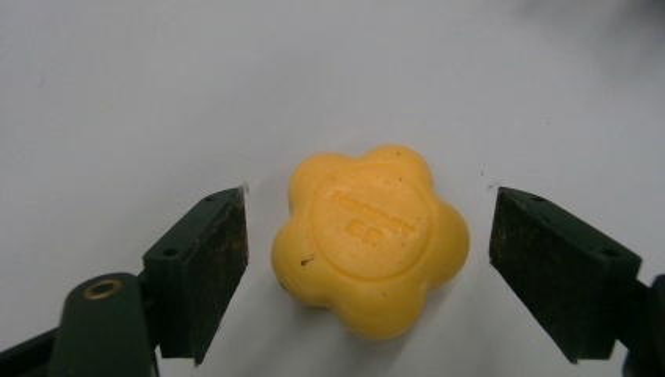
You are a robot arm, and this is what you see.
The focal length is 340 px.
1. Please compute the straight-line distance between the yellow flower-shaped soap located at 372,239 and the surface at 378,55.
117 millimeters
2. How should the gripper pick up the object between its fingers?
Close gently on its sides, then lift
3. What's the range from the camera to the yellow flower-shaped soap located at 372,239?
105 millimeters
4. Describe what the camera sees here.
A yellow, flower-shaped object with rounded lobes and raised or pressed lettering in its round center sits on a plain whitish surface. Two dark gripper fingers are open on either side of it. There are a few small dark specks on the object and the surface.
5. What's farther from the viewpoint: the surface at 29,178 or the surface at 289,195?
the surface at 29,178
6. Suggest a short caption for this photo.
Open gripper around a yellow flower-shaped object
